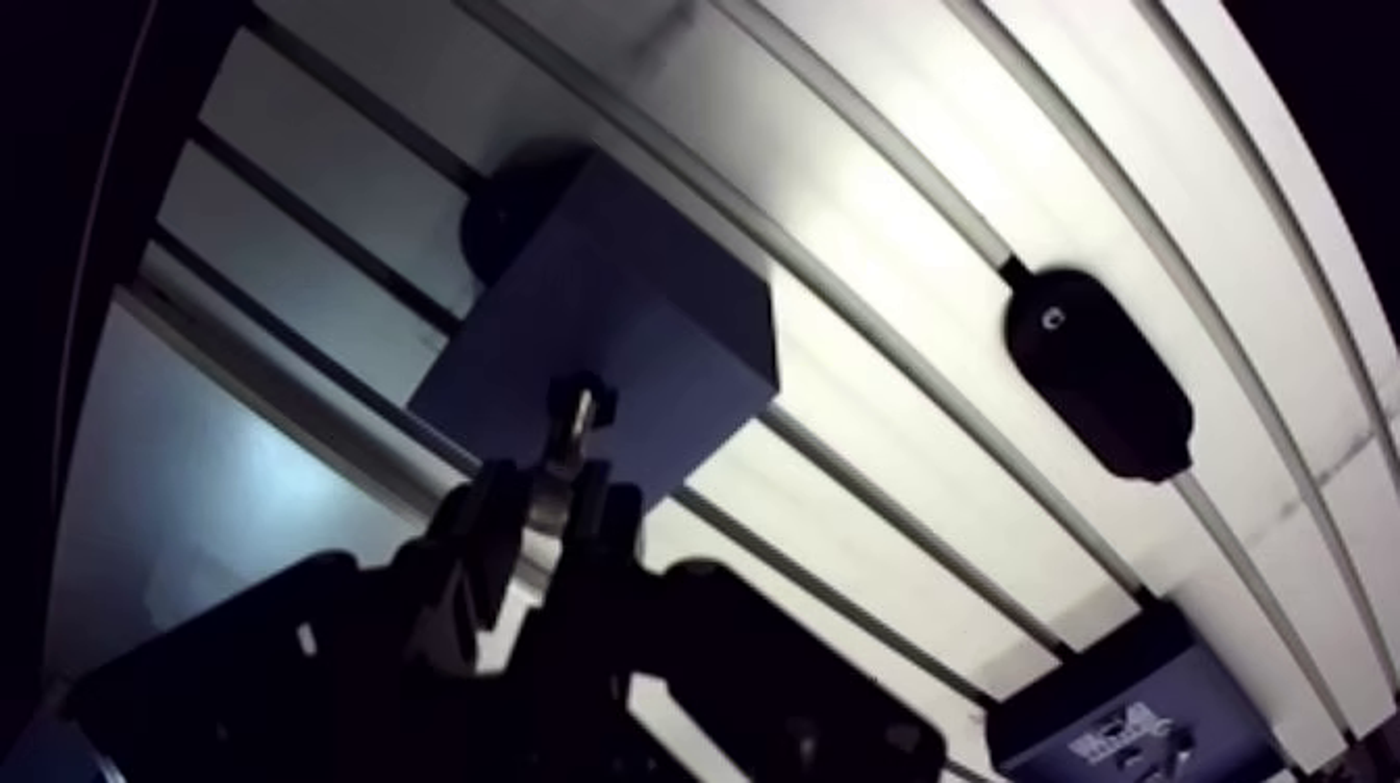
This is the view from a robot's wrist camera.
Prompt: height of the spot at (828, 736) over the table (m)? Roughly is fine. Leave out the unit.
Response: 0.19

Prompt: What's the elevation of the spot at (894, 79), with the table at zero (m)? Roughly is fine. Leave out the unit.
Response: 0.00

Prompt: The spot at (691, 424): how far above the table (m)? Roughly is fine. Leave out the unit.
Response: 0.07

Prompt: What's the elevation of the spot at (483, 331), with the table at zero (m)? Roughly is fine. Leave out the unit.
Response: 0.07

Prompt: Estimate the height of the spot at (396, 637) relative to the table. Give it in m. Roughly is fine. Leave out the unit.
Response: 0.18

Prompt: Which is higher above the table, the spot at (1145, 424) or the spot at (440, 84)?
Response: spot at (1145, 424)

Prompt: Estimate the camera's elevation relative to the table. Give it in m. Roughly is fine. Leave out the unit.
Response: 0.25

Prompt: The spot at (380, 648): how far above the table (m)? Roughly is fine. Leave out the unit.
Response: 0.19

